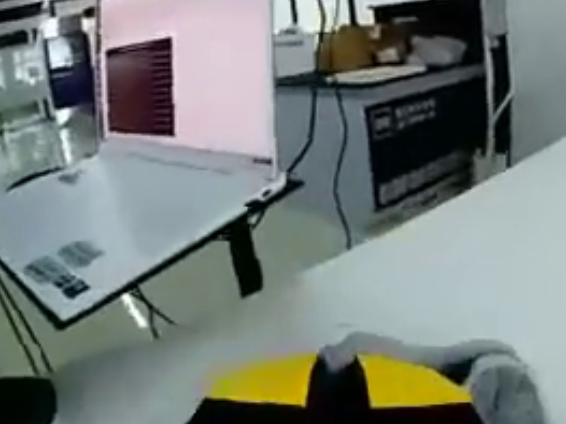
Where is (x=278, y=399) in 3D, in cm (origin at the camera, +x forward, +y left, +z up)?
(8.8, 0.2, -3.9)

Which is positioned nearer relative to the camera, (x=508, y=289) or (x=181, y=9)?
(x=508, y=289)

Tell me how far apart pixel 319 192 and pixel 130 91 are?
1888 millimetres

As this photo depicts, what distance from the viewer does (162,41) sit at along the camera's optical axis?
521 millimetres

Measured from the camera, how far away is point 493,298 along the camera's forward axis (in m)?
0.409

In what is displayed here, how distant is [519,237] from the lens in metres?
0.506

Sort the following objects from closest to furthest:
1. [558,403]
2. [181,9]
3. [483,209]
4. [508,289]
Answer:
[558,403], [508,289], [181,9], [483,209]

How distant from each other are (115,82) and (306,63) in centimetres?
229.4

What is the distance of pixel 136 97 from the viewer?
57.0cm

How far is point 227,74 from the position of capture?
47.8 cm

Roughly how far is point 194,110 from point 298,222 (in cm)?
188.6

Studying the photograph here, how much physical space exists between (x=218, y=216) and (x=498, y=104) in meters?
2.370

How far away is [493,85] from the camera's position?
2214mm

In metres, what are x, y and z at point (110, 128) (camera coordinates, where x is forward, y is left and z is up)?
(0.619, 0.252, 0.113)

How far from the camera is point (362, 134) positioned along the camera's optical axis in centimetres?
207.3

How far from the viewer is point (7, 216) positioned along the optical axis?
0.459 meters

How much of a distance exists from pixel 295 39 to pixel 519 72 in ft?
4.666

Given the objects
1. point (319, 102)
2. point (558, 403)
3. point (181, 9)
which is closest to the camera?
point (558, 403)

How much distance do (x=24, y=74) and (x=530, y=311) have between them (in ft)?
19.771

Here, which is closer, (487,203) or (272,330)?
(272,330)

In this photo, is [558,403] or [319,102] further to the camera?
[319,102]

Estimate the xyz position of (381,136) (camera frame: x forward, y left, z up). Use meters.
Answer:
(2.121, -0.474, 0.358)

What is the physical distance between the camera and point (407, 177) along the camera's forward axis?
7.397ft
